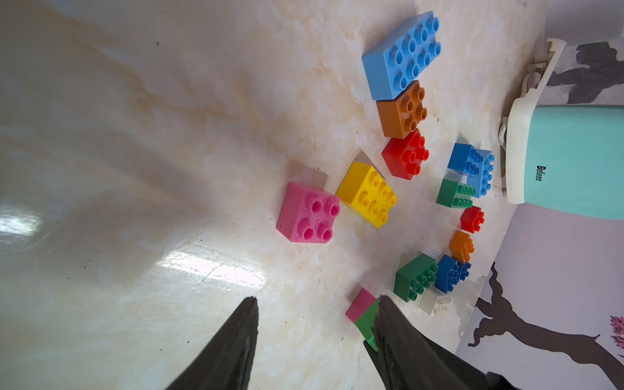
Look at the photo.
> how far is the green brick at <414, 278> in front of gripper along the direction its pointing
roughly 12.2 cm
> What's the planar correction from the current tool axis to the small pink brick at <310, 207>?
left 0.2 cm and up 2.2 cm
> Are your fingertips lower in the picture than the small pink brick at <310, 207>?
yes
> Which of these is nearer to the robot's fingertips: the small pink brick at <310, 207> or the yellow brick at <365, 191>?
the small pink brick
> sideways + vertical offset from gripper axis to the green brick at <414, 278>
right 11.9 cm and down 11.8 cm
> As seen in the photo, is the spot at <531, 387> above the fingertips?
no
